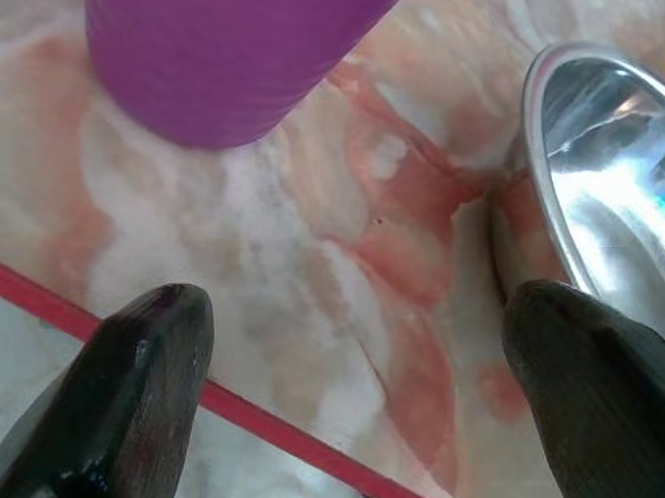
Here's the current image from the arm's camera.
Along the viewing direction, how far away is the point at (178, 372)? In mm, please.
From the viewpoint of this photo, the point at (178, 372) is 76mm away.
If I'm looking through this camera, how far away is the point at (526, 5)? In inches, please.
In camera coordinates, the point at (526, 5) has a depth of 12.3in.
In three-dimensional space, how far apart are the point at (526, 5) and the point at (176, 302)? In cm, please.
Measured point to point, the point at (526, 5) and the point at (176, 302) are 30.4cm apart.
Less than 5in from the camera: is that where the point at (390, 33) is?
no
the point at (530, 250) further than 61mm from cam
yes
